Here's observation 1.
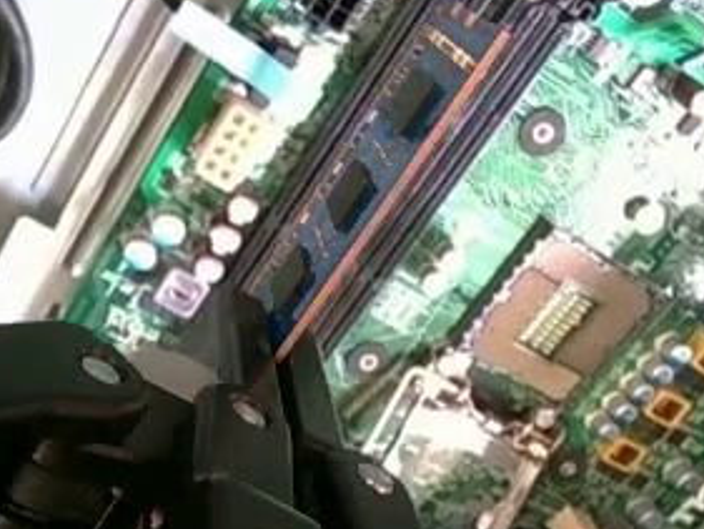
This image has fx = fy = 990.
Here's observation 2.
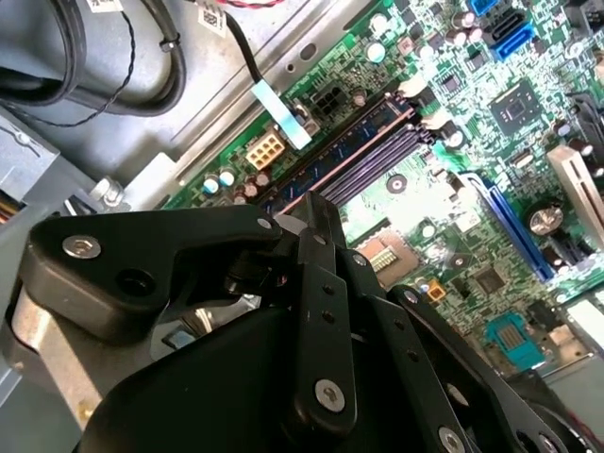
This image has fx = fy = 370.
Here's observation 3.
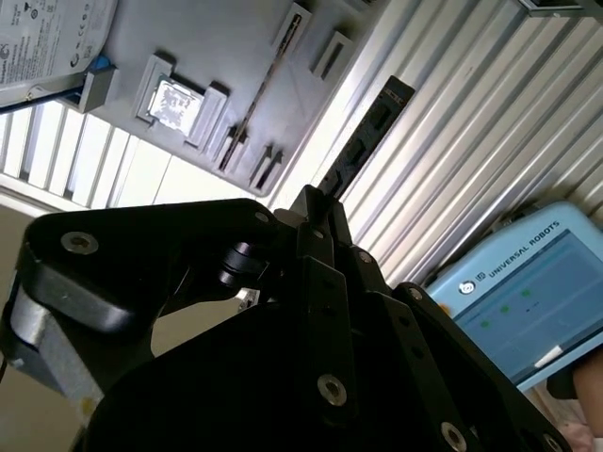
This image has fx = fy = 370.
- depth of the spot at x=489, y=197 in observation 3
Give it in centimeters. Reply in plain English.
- The spot at x=489, y=197 in observation 3 sits about 37.2 centimetres away.
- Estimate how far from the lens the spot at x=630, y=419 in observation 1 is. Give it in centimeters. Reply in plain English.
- Approximately 29.3 centimetres.
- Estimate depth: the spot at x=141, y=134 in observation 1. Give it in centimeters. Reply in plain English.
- Maybe 25.2 centimetres.
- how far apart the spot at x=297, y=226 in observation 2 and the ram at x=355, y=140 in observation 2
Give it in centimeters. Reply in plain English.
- Around 6.5 centimetres.
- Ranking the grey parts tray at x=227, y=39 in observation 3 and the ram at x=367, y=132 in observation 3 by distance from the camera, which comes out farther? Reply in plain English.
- It would be the grey parts tray.
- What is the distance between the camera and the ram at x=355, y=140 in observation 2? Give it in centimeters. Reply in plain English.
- Approximately 17.4 centimetres.
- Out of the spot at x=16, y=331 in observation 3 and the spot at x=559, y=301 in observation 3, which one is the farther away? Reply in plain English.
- Probably the spot at x=559, y=301 in observation 3.
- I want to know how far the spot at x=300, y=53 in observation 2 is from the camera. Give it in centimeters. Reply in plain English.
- 18.7 centimetres from the camera.
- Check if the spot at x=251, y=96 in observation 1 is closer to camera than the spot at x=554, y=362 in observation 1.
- yep
